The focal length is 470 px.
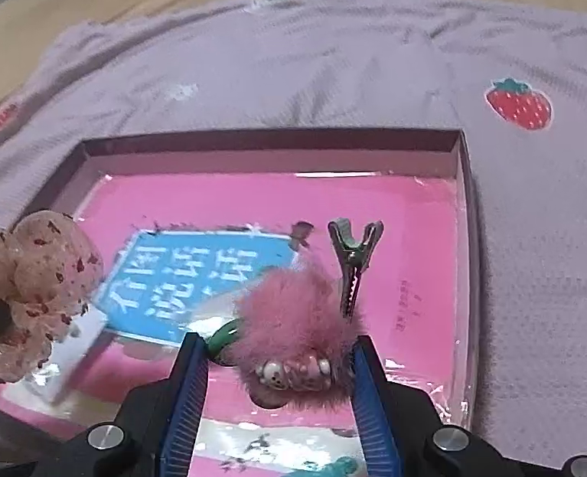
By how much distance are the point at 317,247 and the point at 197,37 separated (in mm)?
366

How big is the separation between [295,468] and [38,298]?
135 millimetres

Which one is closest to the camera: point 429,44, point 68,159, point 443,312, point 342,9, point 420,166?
point 443,312

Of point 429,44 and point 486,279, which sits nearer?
point 486,279

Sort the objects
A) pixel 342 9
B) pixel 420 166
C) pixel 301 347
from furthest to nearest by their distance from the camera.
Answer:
1. pixel 342 9
2. pixel 420 166
3. pixel 301 347

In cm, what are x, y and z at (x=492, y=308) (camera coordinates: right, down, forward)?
(10.5, 3.7, 23.0)

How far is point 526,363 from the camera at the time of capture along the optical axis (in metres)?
0.205

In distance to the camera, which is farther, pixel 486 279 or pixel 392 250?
pixel 392 250

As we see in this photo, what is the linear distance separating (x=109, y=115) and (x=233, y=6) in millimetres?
251

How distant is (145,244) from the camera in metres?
0.311

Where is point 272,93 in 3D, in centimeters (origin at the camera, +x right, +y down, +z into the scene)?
(-1.8, -12.8, 40.4)

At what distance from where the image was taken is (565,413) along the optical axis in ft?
0.596

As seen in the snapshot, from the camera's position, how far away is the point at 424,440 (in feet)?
0.260

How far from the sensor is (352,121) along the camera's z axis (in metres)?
0.357

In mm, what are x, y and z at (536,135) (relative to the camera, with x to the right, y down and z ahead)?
(181, -76, 311)

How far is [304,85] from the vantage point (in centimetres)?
40.3

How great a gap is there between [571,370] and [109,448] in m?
0.210

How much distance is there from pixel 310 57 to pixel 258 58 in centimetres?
5.5

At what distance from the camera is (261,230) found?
297 millimetres

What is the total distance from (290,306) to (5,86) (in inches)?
30.30

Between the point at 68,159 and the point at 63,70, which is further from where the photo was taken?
the point at 63,70

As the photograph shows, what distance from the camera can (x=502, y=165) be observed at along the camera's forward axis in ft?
0.974

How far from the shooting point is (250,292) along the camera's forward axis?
0.125m
